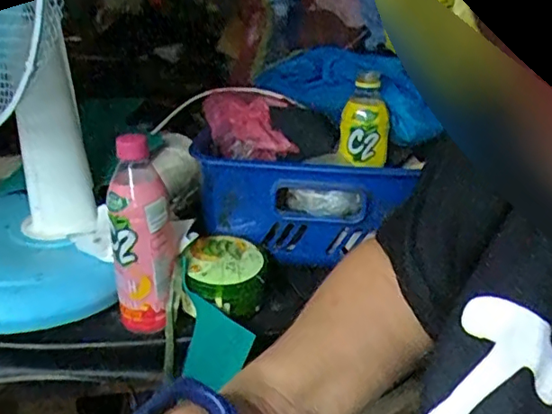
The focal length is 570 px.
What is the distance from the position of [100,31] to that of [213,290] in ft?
2.67

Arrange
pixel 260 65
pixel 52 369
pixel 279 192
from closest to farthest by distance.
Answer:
pixel 52 369
pixel 279 192
pixel 260 65

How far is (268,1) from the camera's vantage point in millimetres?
963

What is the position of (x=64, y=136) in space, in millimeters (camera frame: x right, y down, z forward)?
(-265, -89, 718)

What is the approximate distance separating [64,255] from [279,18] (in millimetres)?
540

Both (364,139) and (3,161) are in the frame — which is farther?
(3,161)

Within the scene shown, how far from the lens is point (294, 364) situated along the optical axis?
324 millimetres

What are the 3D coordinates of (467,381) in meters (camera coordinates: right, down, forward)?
(0.074, 0.067, 0.222)

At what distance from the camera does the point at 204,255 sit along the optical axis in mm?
642

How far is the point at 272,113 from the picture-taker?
0.71 metres

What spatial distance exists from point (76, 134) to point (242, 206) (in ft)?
0.83

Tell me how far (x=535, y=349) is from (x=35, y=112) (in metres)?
0.54

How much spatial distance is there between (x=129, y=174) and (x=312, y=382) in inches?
11.77

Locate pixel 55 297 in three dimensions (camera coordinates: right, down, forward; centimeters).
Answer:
(-23.3, 9.6, 60.6)

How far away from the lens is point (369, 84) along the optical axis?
0.68 metres

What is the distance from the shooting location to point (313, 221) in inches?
26.23

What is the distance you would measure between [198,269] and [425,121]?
336 mm

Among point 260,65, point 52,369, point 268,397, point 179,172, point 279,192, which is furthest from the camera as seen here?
point 260,65

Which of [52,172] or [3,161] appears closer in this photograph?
[52,172]

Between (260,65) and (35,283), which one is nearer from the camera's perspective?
(35,283)

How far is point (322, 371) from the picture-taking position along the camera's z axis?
0.33m

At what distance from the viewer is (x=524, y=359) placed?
0.21 meters

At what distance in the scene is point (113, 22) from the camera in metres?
1.27
